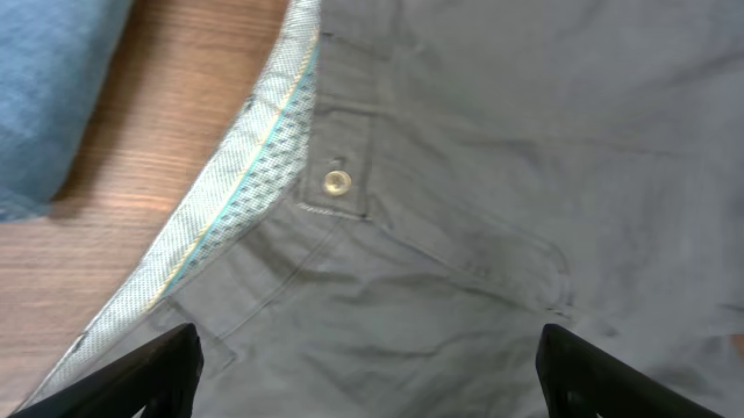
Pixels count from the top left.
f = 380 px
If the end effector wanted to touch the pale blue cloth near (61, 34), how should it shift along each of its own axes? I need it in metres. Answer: left by 0.128, up by 0.070, forward by 0.099
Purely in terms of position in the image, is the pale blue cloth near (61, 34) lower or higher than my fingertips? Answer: higher
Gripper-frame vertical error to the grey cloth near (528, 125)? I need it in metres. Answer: up by 0.009
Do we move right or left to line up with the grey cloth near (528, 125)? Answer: right
